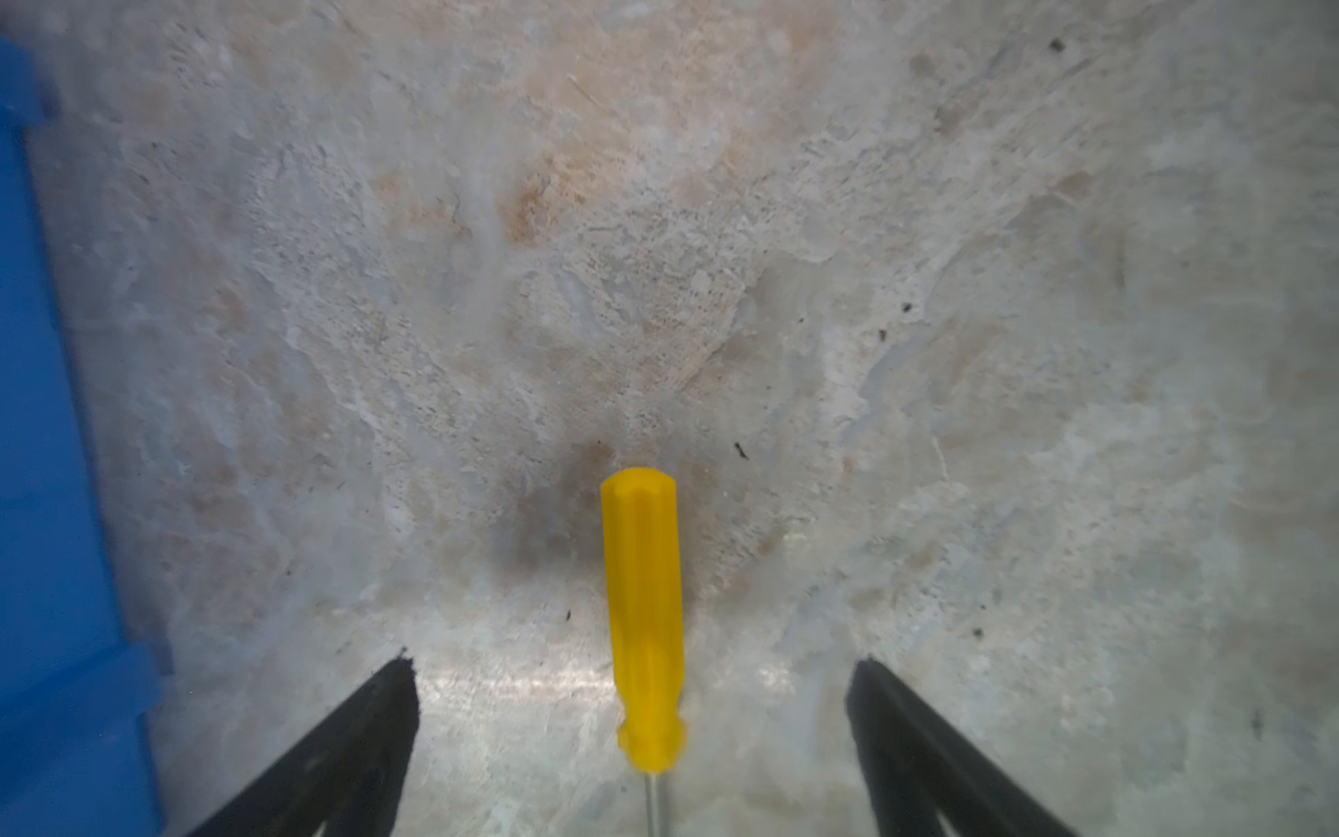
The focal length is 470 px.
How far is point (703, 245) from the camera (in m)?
0.115
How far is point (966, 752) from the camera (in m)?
0.069
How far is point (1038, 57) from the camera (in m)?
0.110
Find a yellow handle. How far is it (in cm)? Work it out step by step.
Pixel: (639, 507)
Edges: (611, 623), (682, 618)
Apparent size = √((682 − 611)² + (623 − 618)²) = 71 px
True size ≈ 1.7 cm
Distance = focal length × true size ÷ apparent size = 470 × 1.7 ÷ 71 = 11.3 cm
